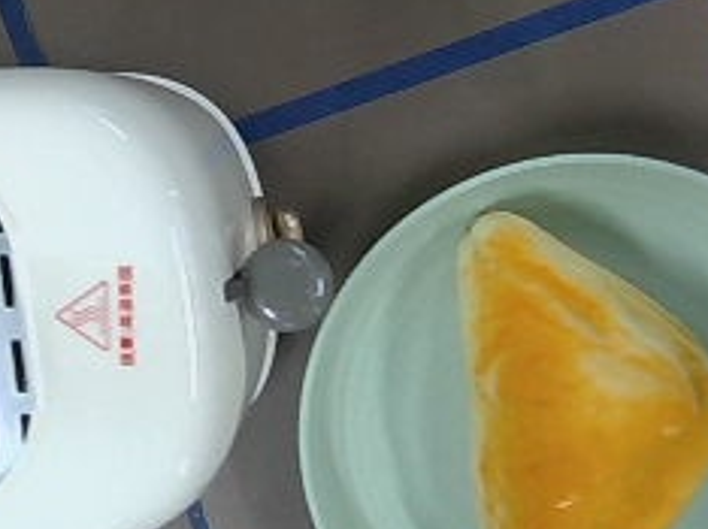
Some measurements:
What would you say the width of the round grey knob @ <285, 285> is (mm)? Just the number. 23
Range to the round grey knob @ <285, 285> (mm)? Just the number. 368
